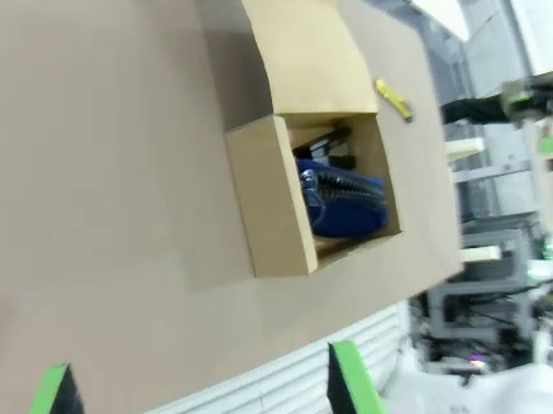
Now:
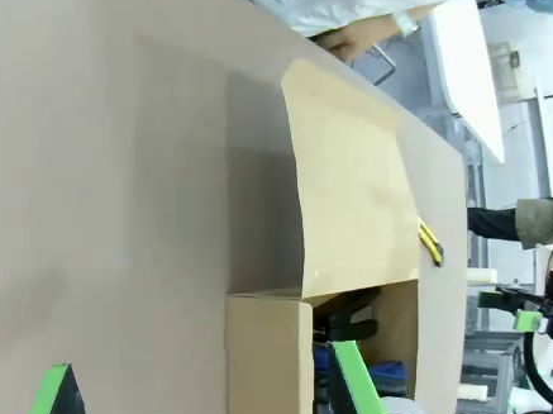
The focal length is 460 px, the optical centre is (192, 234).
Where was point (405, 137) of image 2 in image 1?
[355, 17]
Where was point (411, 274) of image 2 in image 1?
[369, 107]
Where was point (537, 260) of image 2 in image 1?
[526, 135]
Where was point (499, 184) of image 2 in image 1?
[485, 74]
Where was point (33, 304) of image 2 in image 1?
[88, 141]
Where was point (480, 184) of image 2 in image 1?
[467, 78]
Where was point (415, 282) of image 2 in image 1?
[374, 116]
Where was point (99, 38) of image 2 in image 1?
out of view
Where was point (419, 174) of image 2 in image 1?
[374, 46]
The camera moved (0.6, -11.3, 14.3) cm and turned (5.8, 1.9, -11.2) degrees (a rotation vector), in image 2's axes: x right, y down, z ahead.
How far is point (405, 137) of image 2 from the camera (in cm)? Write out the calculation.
Same point in image 1: (355, 17)
Lens distortion: too large to triangulate
Depth ≈ 68.6 cm
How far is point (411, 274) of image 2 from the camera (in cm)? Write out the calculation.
Same point in image 1: (369, 107)
Lens distortion: too large to triangulate
Depth ≈ 48.2 cm
